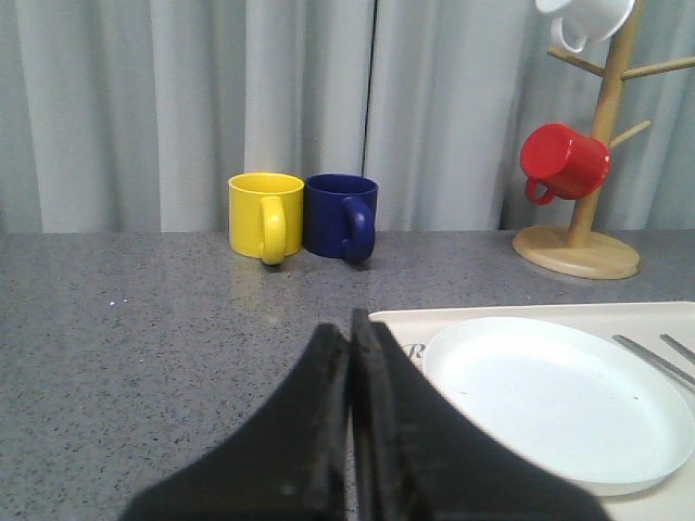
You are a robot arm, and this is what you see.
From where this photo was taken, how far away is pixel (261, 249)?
Pixel (261, 249) sits about 58.6 centimetres away.
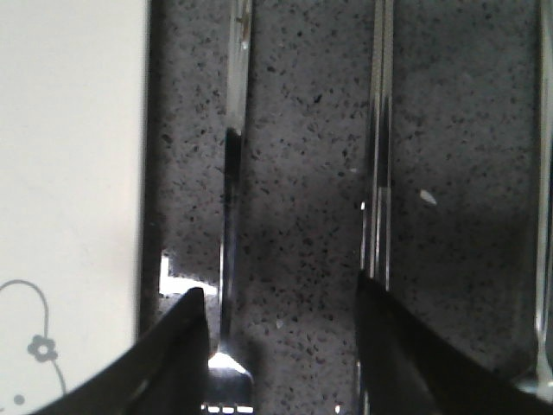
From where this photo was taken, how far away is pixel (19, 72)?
Pixel (19, 72) sits about 16.7 centimetres away.
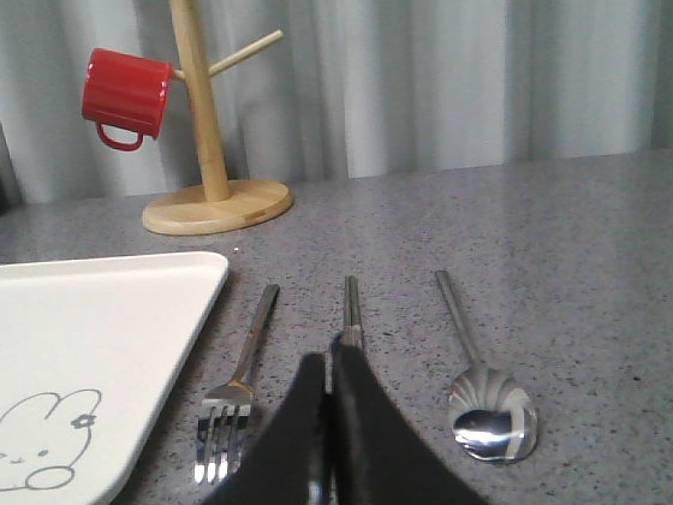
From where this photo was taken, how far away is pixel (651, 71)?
Pixel (651, 71) sits about 62.8 centimetres away.
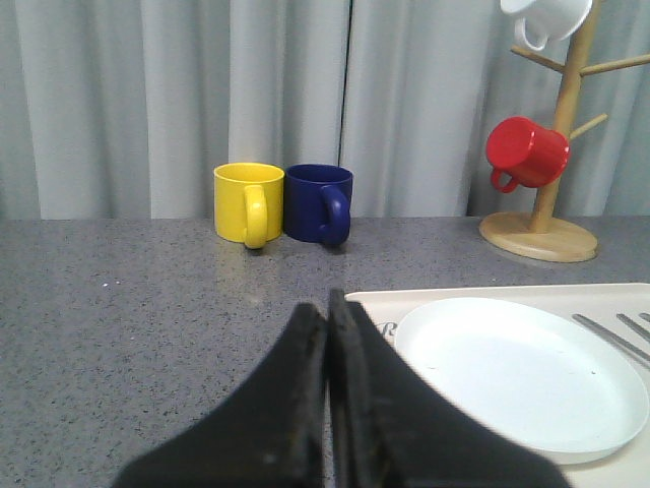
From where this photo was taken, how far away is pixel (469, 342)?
Pixel (469, 342) sits about 44.3 centimetres away.
